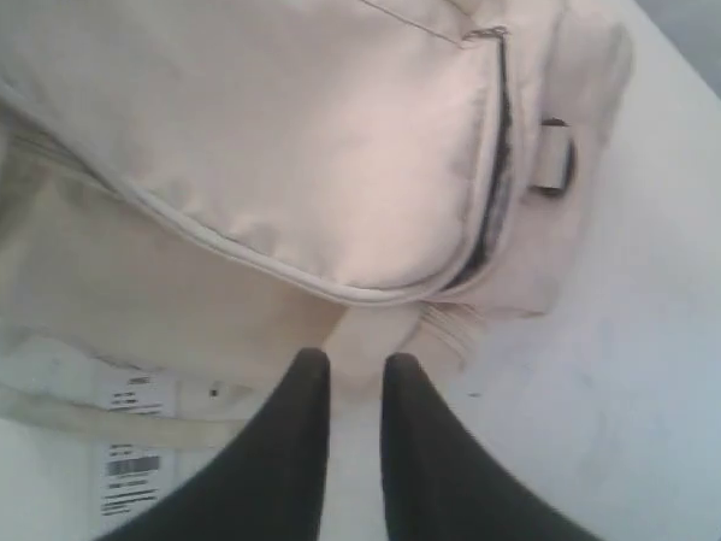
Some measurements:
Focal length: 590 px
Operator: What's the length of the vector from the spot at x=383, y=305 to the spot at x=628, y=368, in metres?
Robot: 0.315 m
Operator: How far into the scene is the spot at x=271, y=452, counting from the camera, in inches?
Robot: 3.2 in
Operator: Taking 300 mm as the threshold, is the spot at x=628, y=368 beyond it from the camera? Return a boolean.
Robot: True
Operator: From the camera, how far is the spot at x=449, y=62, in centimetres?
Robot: 41.8 cm
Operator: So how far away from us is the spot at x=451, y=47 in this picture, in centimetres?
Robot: 42.4 cm
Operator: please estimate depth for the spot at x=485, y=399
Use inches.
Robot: 18.6 in
